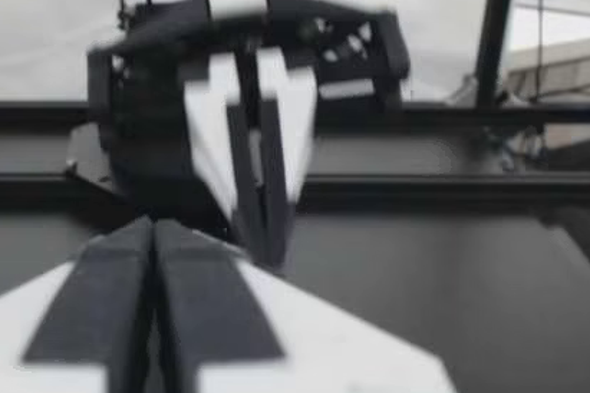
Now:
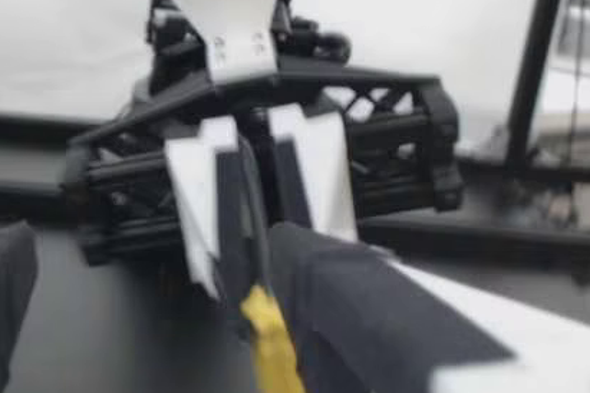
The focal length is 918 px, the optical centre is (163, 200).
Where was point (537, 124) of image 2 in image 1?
[507, 66]
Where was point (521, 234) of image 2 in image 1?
[490, 181]
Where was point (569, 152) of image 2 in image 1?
[536, 93]
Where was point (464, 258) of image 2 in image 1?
[437, 210]
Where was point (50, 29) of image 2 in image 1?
[27, 12]
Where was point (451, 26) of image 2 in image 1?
out of view
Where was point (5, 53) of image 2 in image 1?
out of view
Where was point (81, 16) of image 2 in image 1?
out of view
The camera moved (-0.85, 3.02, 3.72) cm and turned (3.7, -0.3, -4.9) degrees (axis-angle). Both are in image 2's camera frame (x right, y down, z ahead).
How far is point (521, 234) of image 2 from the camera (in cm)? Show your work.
Same point in image 1: (490, 181)
Lens distortion: small
Without the rotation = (490, 181) rotated by (-3.7, 0.3, 4.9) degrees = (494, 269)
Disparity in y = 269 - 234 = 35 px
Pixels from centre = 269 - 200 = 69 px
Depth = (focal length * move down - pixels from centre * move ahead) / disparity = (918 * 3.02 - 69 * 3.72) / 35 = (2772.36 - 256.68) / 35 = 2515.68 / 35 = 71.9 cm
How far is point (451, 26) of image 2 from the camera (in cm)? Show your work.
Same point in image 1: out of view, so can't triangulate
Estimated depth ~ 90.5 cm
